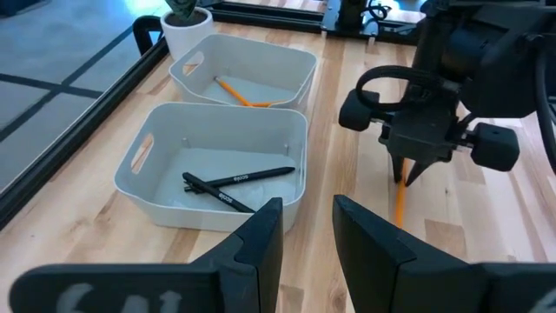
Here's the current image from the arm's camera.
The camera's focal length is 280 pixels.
Operator: Say the depth of the pen tray at pixel (217,142). In m, please.
Robot: 0.399 m
Operator: teleop check: sideways distance from claw to the black pen at pixel (195,182)? In m, please.
Robot: 0.117 m left
Operator: What's the approach-axis offset to the black pen at pixel (195,182) from the fingertips? In m, please.
Robot: 0.225 m
Operator: what sideways move puts the gripper in line with the pen tray at pixel (217,142)? In m, please.
Robot: 0.101 m left
